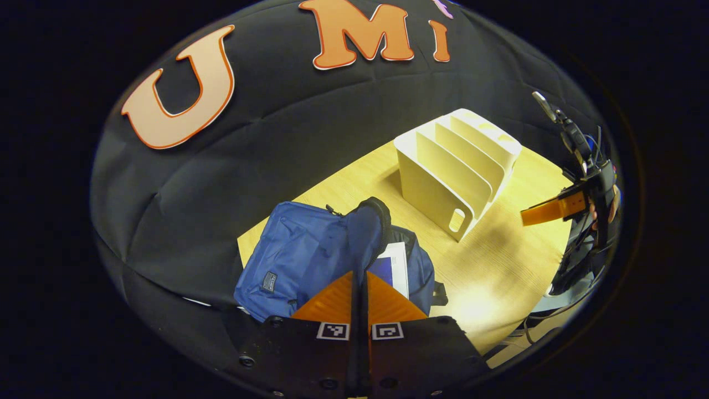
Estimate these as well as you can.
* **the point at (214, 208) / the blue schoolbag at (299, 260) distance:** 345 millimetres
* **the blue schoolbag at (299, 260) camera range:** 381 millimetres
* **the point at (486, 213) z distance from camera:** 403 millimetres
* **lens-to-point at (477, 292) distance:** 287 millimetres
* **the point at (412, 193) distance from viewpoint:** 441 millimetres
